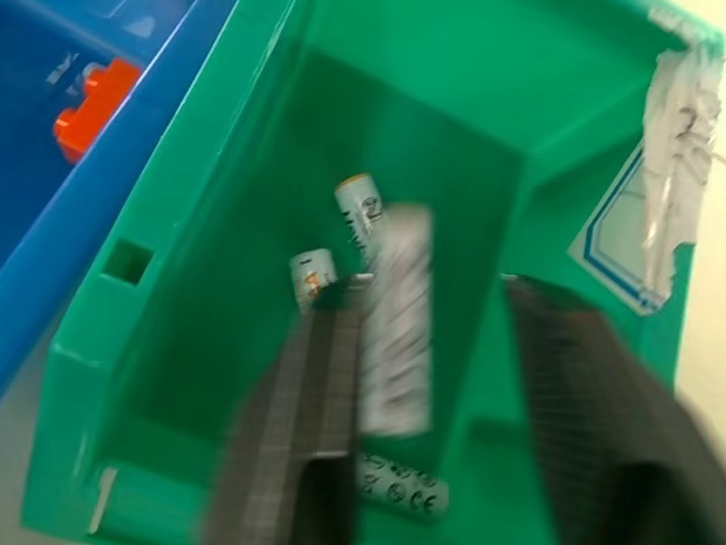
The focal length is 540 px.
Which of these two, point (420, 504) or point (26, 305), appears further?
point (420, 504)

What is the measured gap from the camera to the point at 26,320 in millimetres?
98

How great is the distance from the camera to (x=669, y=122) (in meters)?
0.15

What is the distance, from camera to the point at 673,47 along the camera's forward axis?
0.513 ft

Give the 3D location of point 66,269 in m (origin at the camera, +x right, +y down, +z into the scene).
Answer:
(-0.057, -0.001, 0.103)

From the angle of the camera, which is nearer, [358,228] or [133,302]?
[133,302]

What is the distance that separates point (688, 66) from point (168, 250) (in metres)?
0.15

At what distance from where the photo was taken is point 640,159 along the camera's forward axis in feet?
0.53

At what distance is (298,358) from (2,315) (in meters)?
0.06

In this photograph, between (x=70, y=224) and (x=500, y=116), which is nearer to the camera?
(x=70, y=224)

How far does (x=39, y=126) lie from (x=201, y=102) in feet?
0.30

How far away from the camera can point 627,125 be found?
170 millimetres

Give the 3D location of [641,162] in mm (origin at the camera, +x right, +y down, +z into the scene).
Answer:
(82, -33, 159)

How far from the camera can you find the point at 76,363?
8.1 cm

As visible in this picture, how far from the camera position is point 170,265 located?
9.6cm

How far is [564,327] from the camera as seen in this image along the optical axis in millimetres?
72

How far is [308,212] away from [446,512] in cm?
10.1

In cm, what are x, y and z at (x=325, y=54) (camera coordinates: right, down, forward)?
(-1.3, -7.9, 19.2)

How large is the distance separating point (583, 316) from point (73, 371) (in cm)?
7.5

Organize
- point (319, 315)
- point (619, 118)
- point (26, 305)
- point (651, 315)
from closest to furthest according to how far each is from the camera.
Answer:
1. point (319, 315)
2. point (26, 305)
3. point (651, 315)
4. point (619, 118)

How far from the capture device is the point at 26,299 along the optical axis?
9.9 cm

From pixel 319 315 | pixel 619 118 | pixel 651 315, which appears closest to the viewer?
pixel 319 315
